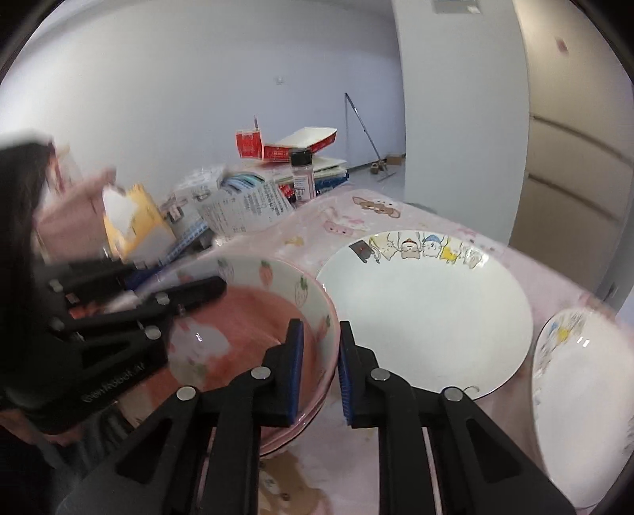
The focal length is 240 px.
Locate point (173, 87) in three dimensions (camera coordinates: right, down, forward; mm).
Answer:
(-1189, -1476, 1369)

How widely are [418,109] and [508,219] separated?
0.958 metres

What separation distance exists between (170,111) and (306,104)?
1410mm

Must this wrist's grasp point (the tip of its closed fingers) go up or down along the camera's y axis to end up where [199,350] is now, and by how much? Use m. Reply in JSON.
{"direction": "down", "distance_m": 0.020}

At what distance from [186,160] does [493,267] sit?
7.346ft

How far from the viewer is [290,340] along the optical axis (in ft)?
0.324

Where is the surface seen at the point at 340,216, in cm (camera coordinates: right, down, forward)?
(3.9, -7.4, 37.7)

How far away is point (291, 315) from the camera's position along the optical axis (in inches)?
5.67

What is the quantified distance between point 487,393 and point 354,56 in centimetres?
335.9

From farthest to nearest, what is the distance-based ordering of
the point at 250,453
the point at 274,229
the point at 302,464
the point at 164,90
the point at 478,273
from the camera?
the point at 164,90, the point at 274,229, the point at 478,273, the point at 302,464, the point at 250,453

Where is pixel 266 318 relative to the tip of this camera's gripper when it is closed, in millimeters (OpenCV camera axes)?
(-33, -1, 25)

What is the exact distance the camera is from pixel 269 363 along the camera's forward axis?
8.5 cm

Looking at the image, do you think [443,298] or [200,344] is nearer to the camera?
[200,344]

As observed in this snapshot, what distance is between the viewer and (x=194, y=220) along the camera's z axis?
32.9cm

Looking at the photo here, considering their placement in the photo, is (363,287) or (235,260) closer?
(235,260)

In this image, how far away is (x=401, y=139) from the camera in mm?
3227

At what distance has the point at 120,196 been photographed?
0.782 feet

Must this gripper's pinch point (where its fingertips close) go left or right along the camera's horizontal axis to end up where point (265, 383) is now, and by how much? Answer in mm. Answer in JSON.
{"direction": "left", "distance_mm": 17}

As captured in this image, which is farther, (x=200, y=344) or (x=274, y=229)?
(x=274, y=229)

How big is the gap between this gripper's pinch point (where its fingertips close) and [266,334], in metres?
0.044

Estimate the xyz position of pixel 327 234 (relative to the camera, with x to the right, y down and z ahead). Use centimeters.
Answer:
(1.5, -4.1, 33.6)

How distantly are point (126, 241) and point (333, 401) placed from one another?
0.305 meters

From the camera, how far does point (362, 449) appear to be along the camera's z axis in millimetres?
121

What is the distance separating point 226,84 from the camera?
1.635 metres

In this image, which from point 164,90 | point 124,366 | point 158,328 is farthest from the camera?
point 164,90

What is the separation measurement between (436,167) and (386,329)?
1.669 meters

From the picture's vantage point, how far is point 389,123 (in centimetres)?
295.6
